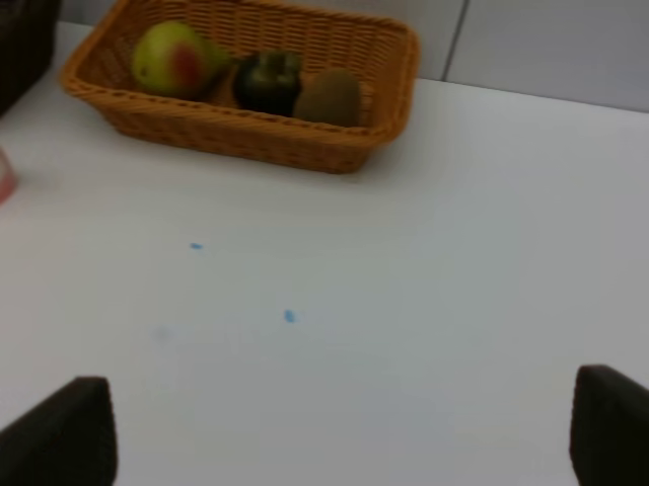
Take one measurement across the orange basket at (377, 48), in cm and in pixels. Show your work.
Physical size ~ 30.0 cm
Opposite edges: (76, 50), (410, 104)
Size in pixels = sqrt((410 - 76)**2 + (104 - 50)**2) = 338 px
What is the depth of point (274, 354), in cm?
43.3
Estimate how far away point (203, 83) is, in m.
0.57
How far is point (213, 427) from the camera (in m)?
0.39
